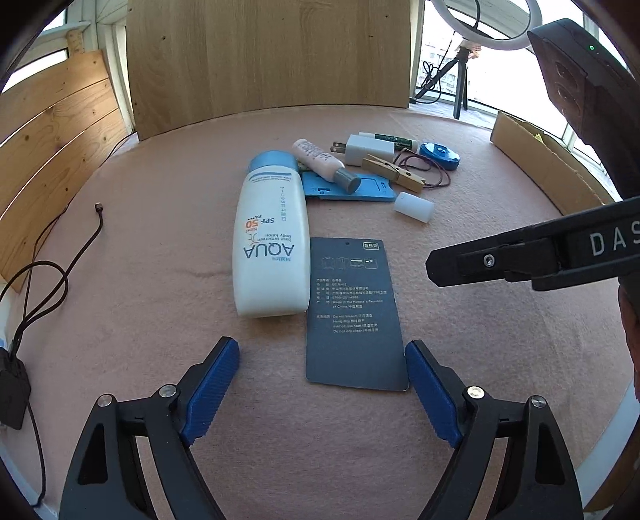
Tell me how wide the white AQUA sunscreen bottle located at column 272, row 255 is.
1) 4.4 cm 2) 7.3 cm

1)

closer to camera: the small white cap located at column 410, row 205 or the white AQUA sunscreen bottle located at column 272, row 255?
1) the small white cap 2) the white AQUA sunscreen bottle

2)

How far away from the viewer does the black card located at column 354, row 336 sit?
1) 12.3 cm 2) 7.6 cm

1)

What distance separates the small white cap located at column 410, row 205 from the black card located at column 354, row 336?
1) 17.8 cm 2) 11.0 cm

2)

